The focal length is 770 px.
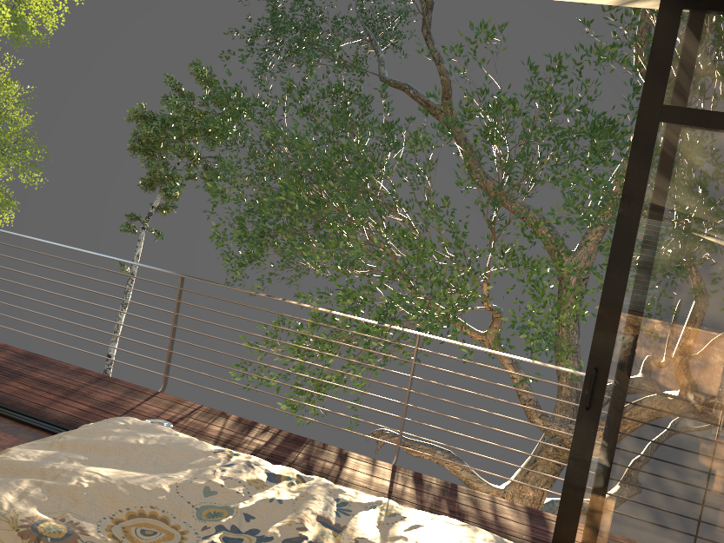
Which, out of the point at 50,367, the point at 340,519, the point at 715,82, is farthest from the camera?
the point at 50,367

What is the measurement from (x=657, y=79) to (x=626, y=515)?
1.69 metres

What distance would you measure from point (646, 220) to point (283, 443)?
2.51 meters

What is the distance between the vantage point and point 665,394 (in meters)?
2.87

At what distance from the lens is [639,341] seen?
291cm

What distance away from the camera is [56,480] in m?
2.15

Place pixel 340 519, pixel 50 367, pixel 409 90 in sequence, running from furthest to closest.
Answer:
1. pixel 409 90
2. pixel 50 367
3. pixel 340 519

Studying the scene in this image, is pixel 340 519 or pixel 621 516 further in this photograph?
pixel 621 516

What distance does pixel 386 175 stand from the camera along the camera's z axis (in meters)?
8.27

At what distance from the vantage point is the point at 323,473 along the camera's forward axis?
412 cm

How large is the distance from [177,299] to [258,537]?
3183 millimetres

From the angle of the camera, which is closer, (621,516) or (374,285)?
(621,516)

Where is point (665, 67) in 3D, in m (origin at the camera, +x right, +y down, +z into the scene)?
(1.16, -0.78, 2.83)

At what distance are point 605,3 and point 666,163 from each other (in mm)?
1144

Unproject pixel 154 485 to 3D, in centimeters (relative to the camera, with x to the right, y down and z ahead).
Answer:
(-57, 59, 219)

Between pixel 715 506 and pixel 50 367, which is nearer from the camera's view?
pixel 715 506

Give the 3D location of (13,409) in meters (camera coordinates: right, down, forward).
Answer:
(-1.87, 0.74, 4.32)

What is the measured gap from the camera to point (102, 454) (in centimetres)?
243

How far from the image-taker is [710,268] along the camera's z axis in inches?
110

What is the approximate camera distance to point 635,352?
9.56ft

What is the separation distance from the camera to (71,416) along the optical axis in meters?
4.37

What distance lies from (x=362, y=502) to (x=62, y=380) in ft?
10.6

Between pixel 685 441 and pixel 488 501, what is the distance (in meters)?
1.48
